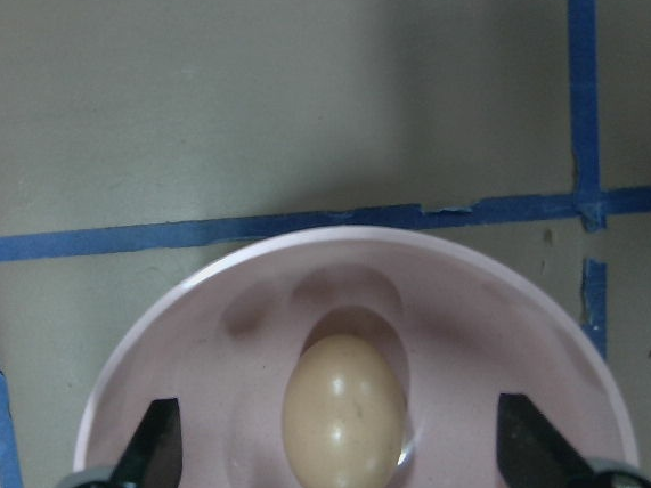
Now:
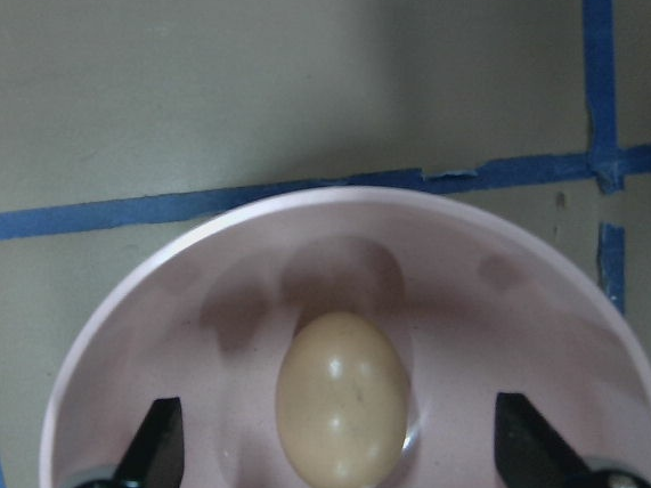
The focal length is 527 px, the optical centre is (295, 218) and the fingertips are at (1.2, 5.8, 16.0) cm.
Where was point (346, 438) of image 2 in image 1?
[346, 451]
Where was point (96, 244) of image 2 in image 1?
[119, 265]
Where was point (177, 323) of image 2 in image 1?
[194, 342]
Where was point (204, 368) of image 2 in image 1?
[217, 384]
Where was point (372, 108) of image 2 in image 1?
[377, 149]
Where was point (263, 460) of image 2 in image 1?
[269, 471]
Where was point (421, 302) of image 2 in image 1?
[418, 327]
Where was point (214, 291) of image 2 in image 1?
[229, 313]
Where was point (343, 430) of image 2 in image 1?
[344, 443]
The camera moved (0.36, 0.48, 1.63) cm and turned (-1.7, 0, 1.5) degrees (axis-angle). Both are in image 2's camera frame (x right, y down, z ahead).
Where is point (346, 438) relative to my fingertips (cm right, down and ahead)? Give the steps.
Match in image 1: (346, 451)
Lens distortion: small
With the camera's turn undone = (346, 451) rotated by (1.7, 0, -1.5) degrees = (351, 431)
Shift in y = 431 - 438 = -7 px, too small to triangulate
Estimated depth ≈ 15.7 cm
Right of the camera = (x - centre x) * depth / focal length = (346 - 295) * 15.7 / 527 = 1.5 cm
Down from the camera = (y - centre y) * depth / focal length = (438 - 218) * 15.7 / 527 = 6.6 cm
Offset = (right, down, depth) - fingertips = (1.5, 6.6, 15.7) - (1.2, 5.8, 16.0) = (0.3, 0.8, -0.3) cm
Is that point where the fingertips would close? yes
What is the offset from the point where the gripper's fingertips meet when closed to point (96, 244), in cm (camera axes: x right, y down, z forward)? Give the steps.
Match in image 1: (119, 265)
Lens distortion: small
With the camera's turn undone = (119, 265) rotated by (1.7, 0, -1.5) degrees = (120, 254)
Shift in x = 120 - 96 = 24 px
Pixels from centre = 120 - 295 = -175 px
Depth = (focal length * move right - pixels from centre * move ahead) / shift = (527 * 0.36 - (-175) * 1.63) / 24 = (189.72 - (-285.25)) / 24 = 474.97 / 24 = 19.8 cm
Right of the camera = (x - centre x) * depth / focal length = (96 - 295) * 19.8 / 527 = -7.5 cm
Down from the camera = (y - centre y) * depth / focal length = (244 - 218) * 19.8 / 527 = 1.0 cm
Offset = (right, down, depth) - fingertips = (-7.5, 1.0, 19.8) - (1.2, 5.8, 16.0) = (-8.7, -4.8, 3.8) cm
Is that point where the fingertips would close? no
